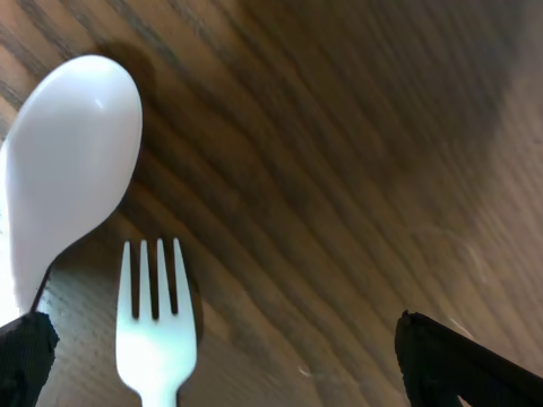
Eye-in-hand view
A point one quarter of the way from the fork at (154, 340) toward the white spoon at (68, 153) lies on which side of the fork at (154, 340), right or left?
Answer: left
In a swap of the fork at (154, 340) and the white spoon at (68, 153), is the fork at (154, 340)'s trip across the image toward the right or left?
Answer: left
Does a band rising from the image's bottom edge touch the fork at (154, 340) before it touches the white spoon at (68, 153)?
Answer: yes
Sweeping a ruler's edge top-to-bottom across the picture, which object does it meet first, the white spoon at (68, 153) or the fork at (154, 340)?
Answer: the white spoon
